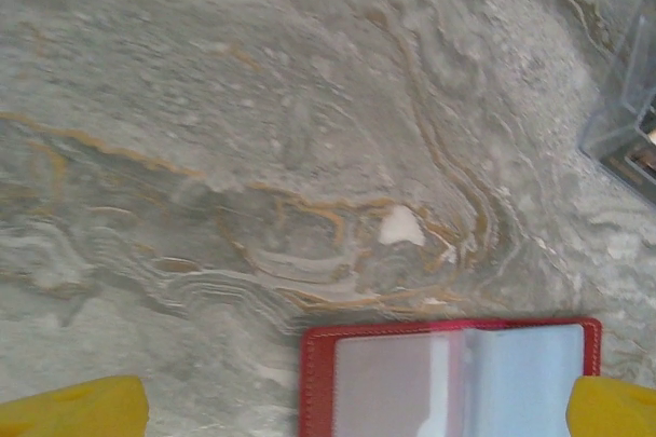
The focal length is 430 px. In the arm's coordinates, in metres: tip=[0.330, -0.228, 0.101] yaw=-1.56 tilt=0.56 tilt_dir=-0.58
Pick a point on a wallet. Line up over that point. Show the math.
Wallet: pixel (425, 410)
Where the gripper would land: (287, 329)
Offset right in the image ≈ 0.061 m
Offset up in the image ≈ -0.039 m
Image right, in the arm's axes = (cos(yaw), sin(yaw)) = (cos(-1.56), sin(-1.56)) = (0.011, -1.000)
Image up, in the arm's axes = (-sin(yaw), cos(yaw)) = (1.000, 0.011)
Move = offset right · image right + offset up · image up = 0.061 · (0.011, -1.000) + (-0.039) · (1.000, 0.011) = (-0.038, -0.061) m
Goal = tip + move = (0.330, -0.228) + (-0.038, -0.061) = (0.292, -0.289) m
Distance to move = √((-0.038)² + (-0.061)²) = 0.072 m
Lined up before moving (within 0.02 m)? 0.072 ≥ 0.02, so no
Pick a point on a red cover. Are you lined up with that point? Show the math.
Red cover: pixel (317, 376)
Where the gripper would land: (287, 329)
Offset right in the image ≈ 0.011 m
Offset up in the image ≈ -0.017 m
Image right, in the arm's axes = (cos(yaw), sin(yaw)) = (cos(-1.56), sin(-1.56)) = (0.011, -1.000)
Image up, in the arm's axes = (-sin(yaw), cos(yaw)) = (1.000, 0.011)
Move = offset right · image right + offset up · image up = 0.011 · (0.011, -1.000) + (-0.017) · (1.000, 0.011) = (-0.017, -0.011) m
Goal = tip + move = (0.330, -0.228) + (-0.017, -0.011) = (0.313, -0.239) m
Distance to move = √((-0.017)² + (-0.011)²) = 0.02025 m
Lined up (within 0.02 m)? 0.02025 ≥ 0.02, so no
